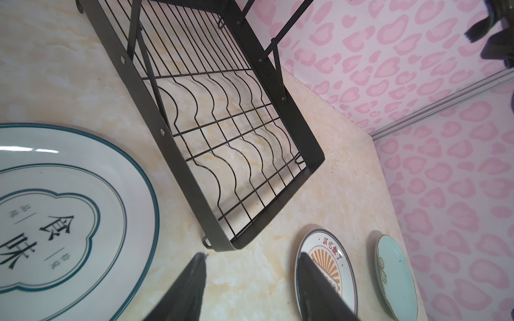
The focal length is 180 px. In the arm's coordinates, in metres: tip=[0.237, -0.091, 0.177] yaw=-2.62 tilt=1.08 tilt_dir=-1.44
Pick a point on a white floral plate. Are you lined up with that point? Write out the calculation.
White floral plate: pixel (79, 211)
Spot straight below the gripper: (167, 264)
Offset right in the picture ~ -0.097 m
Offset up in the picture ~ 0.046 m
Picture right, in the arm's axes = (cos(yaw), sin(yaw)) = (cos(-2.62), sin(-2.62)) = (-0.867, -0.498)
Picture up, in the arm's axes = (-sin(yaw), cos(yaw)) = (0.498, -0.867)
Move = offset right * picture right + offset up * picture up = -0.097 * (-0.867, -0.498) + 0.046 * (0.498, -0.867) = (0.107, 0.008) m
New position = tip + move = (0.237, -0.091) + (0.107, 0.008) = (0.344, -0.083) m
Distance to move = sqrt(0.107**2 + 0.008**2) = 0.107 m
Lined up (within 0.02 m)? 0.107 >= 0.02, so no
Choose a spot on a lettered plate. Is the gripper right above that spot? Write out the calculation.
Lettered plate: pixel (322, 245)
Spot straight below the gripper: (167, 264)
Offset right in the picture ~ 0.301 m
Offset up in the picture ~ 0.028 m
Picture right, in the arm's axes = (cos(yaw), sin(yaw)) = (cos(-2.62), sin(-2.62)) = (-0.867, -0.498)
Picture up, in the arm's axes = (-sin(yaw), cos(yaw)) = (0.498, -0.867)
Move = offset right * picture right + offset up * picture up = 0.301 * (-0.867, -0.498) + 0.028 * (0.498, -0.867) = (-0.247, -0.174) m
New position = tip + move = (0.237, -0.091) + (-0.247, -0.174) = (-0.010, -0.265) m
Distance to move = sqrt((-0.247)**2 + (-0.174)**2) = 0.302 m
Lined up (within 0.02 m)? 0.302 >= 0.02, so no
